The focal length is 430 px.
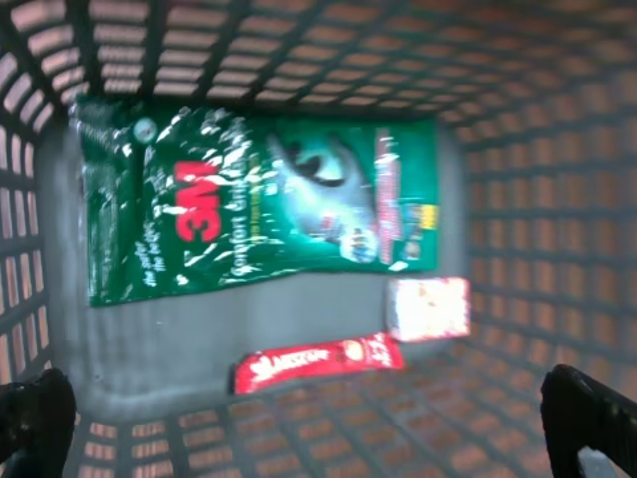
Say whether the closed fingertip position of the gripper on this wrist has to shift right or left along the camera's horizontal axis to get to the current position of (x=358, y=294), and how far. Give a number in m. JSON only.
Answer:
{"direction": "right", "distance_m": 0.037}

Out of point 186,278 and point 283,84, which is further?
point 186,278

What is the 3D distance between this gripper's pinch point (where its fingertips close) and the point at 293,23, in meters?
0.191

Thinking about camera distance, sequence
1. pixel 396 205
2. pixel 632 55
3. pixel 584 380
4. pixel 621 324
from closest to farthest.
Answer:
pixel 584 380 < pixel 632 55 < pixel 621 324 < pixel 396 205

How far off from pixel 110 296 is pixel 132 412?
0.276 ft

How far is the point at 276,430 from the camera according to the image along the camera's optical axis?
29.0cm

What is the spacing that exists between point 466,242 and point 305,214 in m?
0.169

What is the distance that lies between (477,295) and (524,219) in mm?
87

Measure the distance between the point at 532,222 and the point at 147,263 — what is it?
0.311 m

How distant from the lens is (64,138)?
11.10 inches

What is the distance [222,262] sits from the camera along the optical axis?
32.8 centimetres

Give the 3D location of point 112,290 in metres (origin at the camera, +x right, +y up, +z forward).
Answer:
(-0.144, -0.036, 0.299)

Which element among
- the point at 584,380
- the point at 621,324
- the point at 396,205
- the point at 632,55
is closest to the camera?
the point at 584,380

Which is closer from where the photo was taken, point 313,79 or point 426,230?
point 313,79

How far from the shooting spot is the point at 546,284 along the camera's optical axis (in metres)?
0.359

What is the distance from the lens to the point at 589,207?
32.1 centimetres

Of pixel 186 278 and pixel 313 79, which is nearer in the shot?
pixel 313 79

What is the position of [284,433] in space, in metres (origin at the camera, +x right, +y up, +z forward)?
(-0.023, -0.130, 0.287)

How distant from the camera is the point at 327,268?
0.360 metres

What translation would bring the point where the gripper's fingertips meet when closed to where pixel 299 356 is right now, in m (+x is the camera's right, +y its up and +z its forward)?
(-0.015, -0.061, 0.252)

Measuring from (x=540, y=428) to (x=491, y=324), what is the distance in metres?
0.117

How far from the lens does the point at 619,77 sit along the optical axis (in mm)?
282

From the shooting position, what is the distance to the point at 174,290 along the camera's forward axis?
12.46 inches

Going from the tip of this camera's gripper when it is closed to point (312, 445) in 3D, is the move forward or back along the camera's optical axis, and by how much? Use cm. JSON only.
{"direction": "forward", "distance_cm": 18.1}

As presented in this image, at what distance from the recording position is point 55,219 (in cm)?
28.1

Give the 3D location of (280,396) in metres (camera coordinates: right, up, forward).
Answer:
(-0.029, -0.121, 0.331)

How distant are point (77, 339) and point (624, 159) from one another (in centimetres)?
39.5
